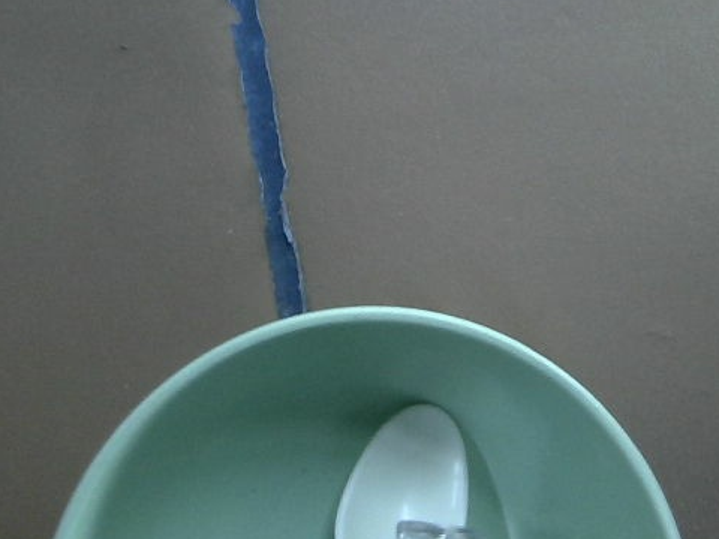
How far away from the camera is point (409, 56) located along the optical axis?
210mm

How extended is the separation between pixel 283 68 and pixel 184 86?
0.03 m

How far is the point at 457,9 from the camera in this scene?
21.1cm

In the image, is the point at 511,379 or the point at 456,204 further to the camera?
the point at 456,204

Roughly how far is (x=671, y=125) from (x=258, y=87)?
0.13 metres

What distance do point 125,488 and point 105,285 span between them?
0.228 ft

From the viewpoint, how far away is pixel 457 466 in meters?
0.19

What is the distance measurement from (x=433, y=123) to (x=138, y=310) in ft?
0.34

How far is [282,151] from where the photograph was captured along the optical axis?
0.682 feet

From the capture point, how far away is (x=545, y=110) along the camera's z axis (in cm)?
21.0

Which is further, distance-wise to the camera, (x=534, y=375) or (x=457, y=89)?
(x=457, y=89)

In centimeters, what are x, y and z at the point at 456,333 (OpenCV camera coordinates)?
(2.1, 1.4, 14.9)

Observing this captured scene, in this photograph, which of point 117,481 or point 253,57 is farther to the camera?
point 253,57

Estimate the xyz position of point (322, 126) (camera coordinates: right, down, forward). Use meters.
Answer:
(-0.011, -0.043, 0.209)

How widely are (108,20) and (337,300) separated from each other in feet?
0.36

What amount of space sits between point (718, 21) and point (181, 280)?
0.18 meters

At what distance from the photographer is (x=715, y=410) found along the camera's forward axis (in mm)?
205

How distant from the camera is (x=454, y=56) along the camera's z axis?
0.690 ft

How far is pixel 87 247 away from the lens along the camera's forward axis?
206 millimetres

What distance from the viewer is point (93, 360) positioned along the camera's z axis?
204 millimetres

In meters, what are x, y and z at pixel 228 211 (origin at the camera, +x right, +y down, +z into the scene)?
(-0.039, -0.017, 0.207)
